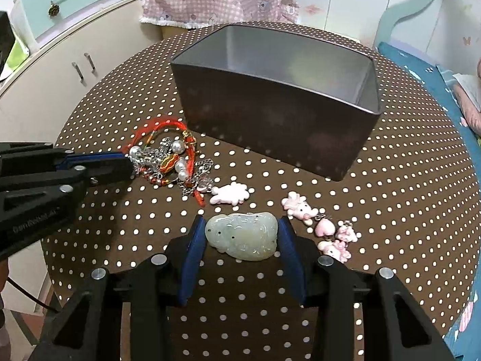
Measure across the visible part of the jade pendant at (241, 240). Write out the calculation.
Real size ~ 2.8 cm
Edges: (240, 213), (242, 260)
Size in pixels = sqrt((242 - 240)**2 + (260 - 213)**2) = 47 px
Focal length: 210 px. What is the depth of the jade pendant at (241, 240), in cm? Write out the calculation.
Depth = focal length * real size / size in pixels = 210 * 2.8 / 47 = 12.5 cm
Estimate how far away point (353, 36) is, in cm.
112.3
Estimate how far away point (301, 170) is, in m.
0.156
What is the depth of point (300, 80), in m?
0.193
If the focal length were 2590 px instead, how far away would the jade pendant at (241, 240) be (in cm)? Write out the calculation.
Depth = focal length * real size / size in pixels = 2590 * 2.8 / 47 = 154.3 cm
